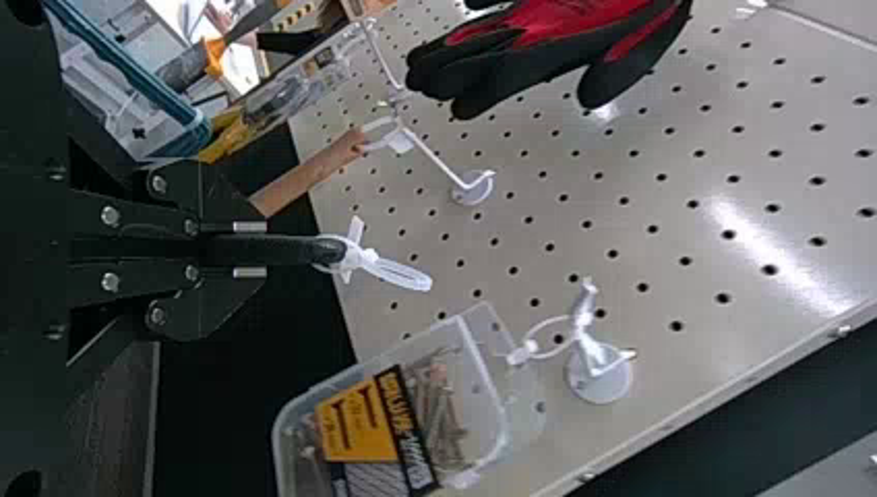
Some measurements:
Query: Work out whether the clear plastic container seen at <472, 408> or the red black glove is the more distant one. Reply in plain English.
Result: It would be the red black glove.
